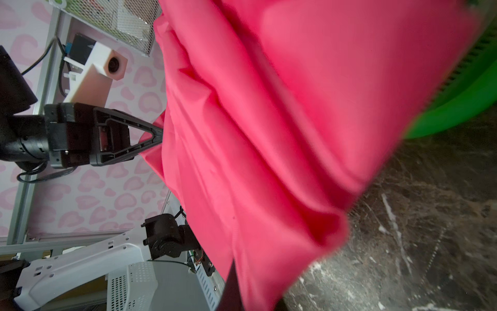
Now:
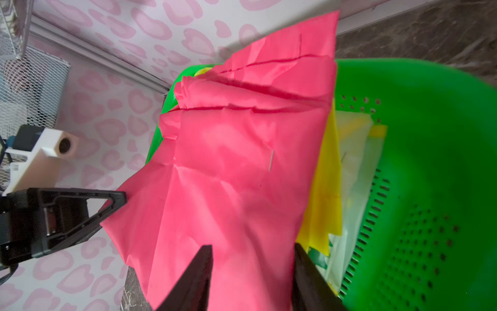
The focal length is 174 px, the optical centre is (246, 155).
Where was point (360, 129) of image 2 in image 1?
out of view
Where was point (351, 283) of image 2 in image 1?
[460, 74]
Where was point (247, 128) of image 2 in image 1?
out of view
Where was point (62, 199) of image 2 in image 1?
moved
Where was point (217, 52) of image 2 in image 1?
out of view
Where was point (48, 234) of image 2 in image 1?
moved
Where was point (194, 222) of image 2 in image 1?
out of view
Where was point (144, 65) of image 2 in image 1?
out of view
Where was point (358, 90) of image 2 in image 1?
out of view
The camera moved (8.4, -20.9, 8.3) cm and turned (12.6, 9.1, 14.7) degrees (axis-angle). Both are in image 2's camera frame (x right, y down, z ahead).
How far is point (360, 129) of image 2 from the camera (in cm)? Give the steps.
In image 1: out of view, so can't triangulate
Depth ~ 13.0 cm
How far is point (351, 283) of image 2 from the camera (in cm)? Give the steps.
In image 1: (460, 74)
Lens distortion: small, but non-square pixels can throw off triangulation
Depth ~ 17.1 cm
